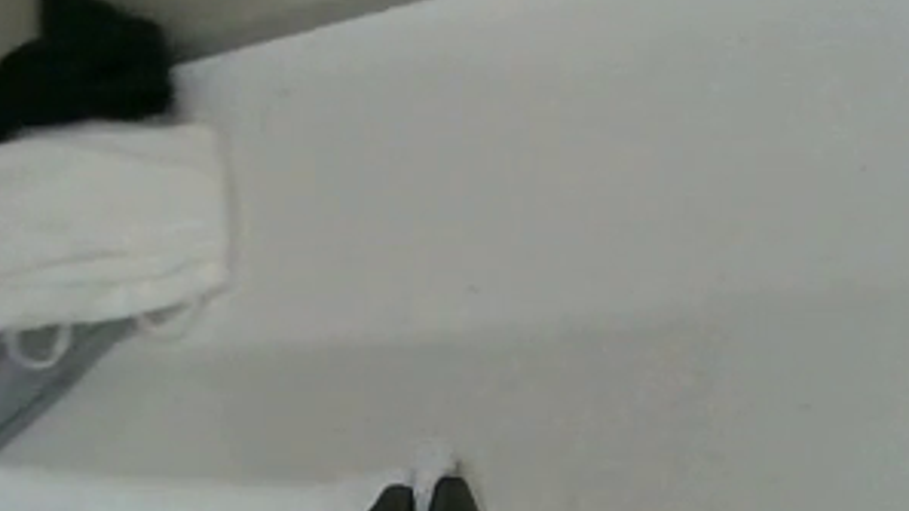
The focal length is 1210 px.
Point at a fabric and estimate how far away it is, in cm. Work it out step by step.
Location: (90, 221)
Edges: (62, 132), (85, 320)
Size in pixels = √((85 − 62)² + (320 − 132)²) = 189 px
Real size ≈ 11.7 cm
Distance from the camera = focal length × real size ÷ size in pixels = 1210 × 11.7 ÷ 189 = 74.9 cm
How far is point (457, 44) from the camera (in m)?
0.686
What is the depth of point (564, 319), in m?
0.571
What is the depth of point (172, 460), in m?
0.666
